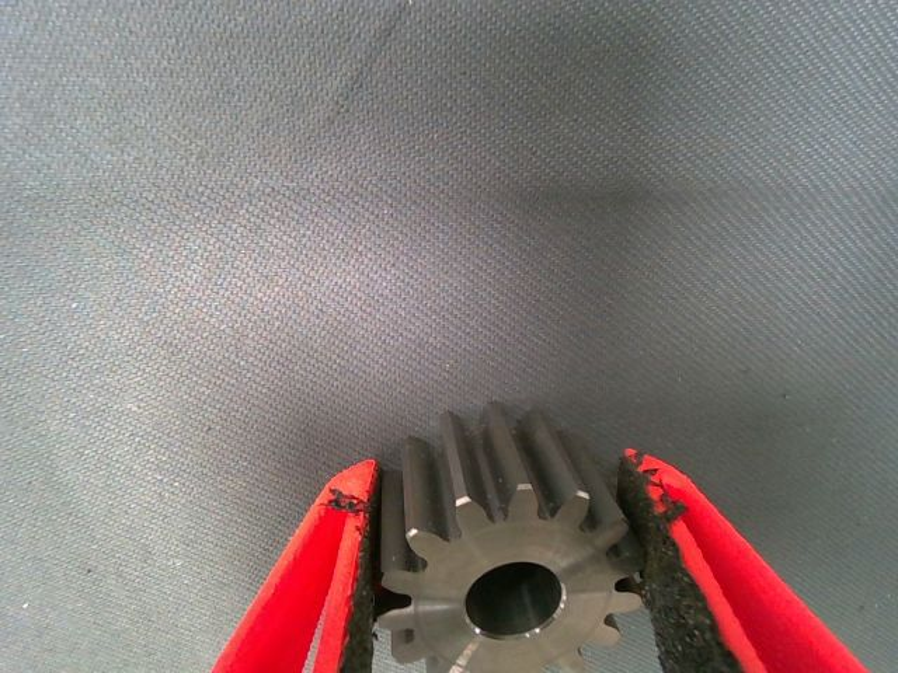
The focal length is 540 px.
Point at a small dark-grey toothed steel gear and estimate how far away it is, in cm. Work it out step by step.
Pixel: (507, 543)
Edges: (380, 538), (633, 538)
Size in the image = 633 - 380 = 253 px
Real size ≈ 3.8 cm
Depth = focal length × real size / size in the image = 540 × 3.8 / 253 = 8.1 cm
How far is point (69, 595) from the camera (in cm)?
9.9
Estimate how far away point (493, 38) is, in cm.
7.9
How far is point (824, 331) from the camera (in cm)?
10.1
